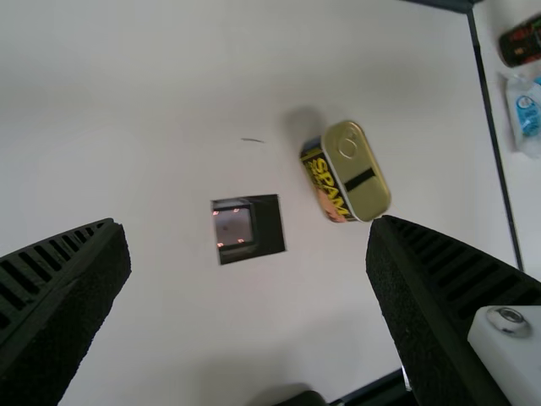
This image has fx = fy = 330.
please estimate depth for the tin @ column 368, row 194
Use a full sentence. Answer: The tin @ column 368, row 194 appears at a camera distance of 0.331 m.
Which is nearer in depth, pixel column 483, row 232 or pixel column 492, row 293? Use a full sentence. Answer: Of the two, pixel column 483, row 232 and pixel column 492, row 293, the one nearest the camera is pixel column 492, row 293.
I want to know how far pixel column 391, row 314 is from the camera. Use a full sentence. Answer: Looking through the camera, pixel column 391, row 314 is about 0.094 m away.
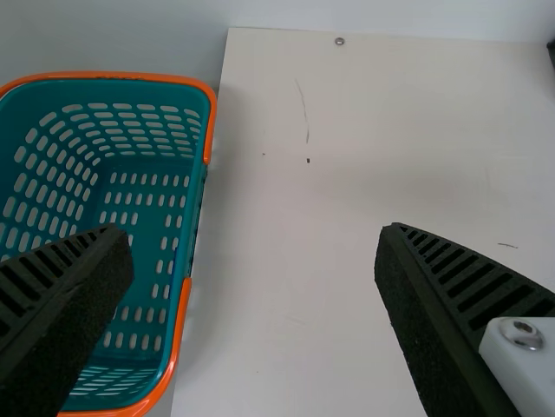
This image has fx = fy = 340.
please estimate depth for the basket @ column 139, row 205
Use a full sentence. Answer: The basket @ column 139, row 205 appears at a camera distance of 0.565 m.
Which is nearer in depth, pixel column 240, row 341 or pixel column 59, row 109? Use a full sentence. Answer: Of the two, pixel column 240, row 341 and pixel column 59, row 109, the one nearest the camera is pixel column 240, row 341.
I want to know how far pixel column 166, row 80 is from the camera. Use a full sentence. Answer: Looking through the camera, pixel column 166, row 80 is about 0.431 m away.
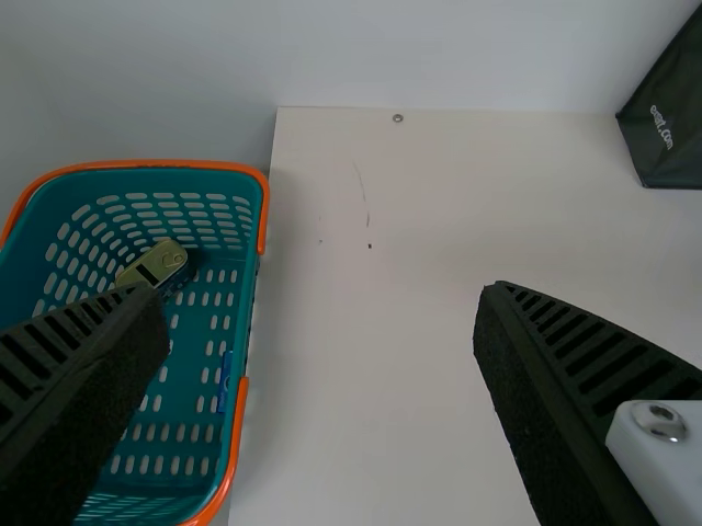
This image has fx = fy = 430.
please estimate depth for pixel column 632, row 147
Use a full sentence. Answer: Pixel column 632, row 147 appears at a camera distance of 0.575 m.
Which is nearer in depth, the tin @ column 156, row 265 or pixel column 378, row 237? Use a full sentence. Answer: Of the two, the tin @ column 156, row 265 and pixel column 378, row 237, the one nearest the camera is pixel column 378, row 237.
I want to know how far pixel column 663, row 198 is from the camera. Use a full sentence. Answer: Looking through the camera, pixel column 663, row 198 is about 0.546 m away.
